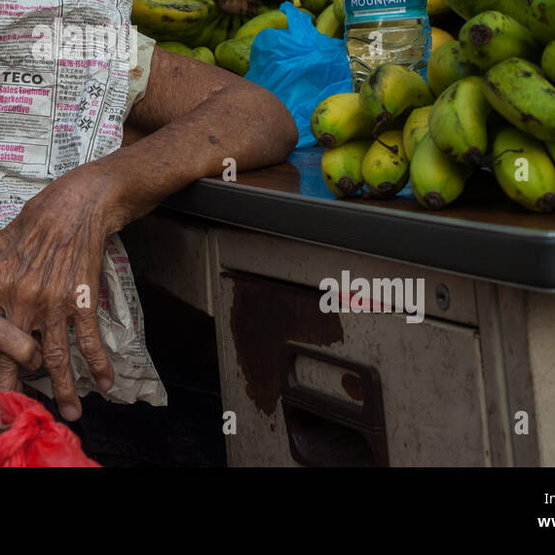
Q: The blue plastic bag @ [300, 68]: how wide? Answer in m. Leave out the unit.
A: 0.08
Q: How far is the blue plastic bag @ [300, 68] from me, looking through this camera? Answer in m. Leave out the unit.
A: 1.41
